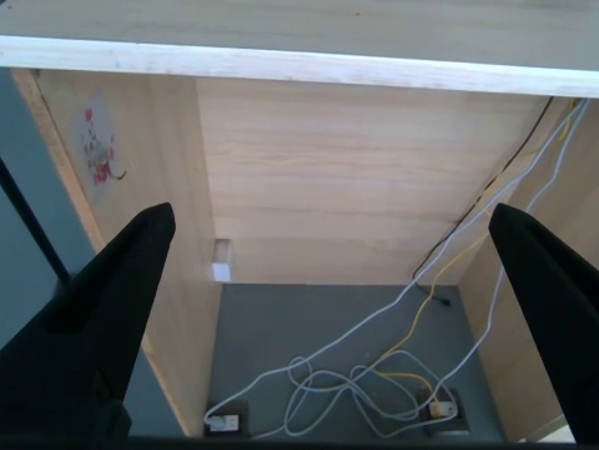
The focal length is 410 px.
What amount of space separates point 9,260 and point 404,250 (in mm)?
1151

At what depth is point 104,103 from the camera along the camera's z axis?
0.38 metres

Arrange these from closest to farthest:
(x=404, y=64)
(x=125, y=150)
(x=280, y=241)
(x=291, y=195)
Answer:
1. (x=404, y=64)
2. (x=125, y=150)
3. (x=291, y=195)
4. (x=280, y=241)

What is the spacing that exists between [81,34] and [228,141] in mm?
605

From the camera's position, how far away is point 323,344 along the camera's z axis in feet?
3.65

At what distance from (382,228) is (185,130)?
22.81 inches

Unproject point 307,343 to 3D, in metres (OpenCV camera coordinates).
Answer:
(0.022, 0.324, 1.113)

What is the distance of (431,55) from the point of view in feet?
0.83

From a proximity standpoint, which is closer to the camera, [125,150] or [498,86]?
[498,86]

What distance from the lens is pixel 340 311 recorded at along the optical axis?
46.27 inches

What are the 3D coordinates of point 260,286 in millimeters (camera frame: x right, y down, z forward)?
(-115, 185, 1207)

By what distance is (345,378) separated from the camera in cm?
106.7

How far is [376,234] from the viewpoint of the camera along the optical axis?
42.77 inches

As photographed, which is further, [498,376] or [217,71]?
[498,376]

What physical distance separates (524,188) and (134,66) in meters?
0.93

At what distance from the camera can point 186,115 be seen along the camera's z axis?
2.292 ft

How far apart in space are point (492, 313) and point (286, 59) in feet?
3.33

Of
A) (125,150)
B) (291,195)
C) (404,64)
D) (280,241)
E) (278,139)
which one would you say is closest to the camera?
(404,64)

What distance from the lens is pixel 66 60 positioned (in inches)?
9.89

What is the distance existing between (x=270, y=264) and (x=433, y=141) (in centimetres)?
54.9

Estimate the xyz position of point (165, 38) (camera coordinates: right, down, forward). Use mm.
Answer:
(-79, -109, 245)

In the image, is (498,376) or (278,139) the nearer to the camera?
(278,139)

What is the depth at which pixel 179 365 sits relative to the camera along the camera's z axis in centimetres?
71.0
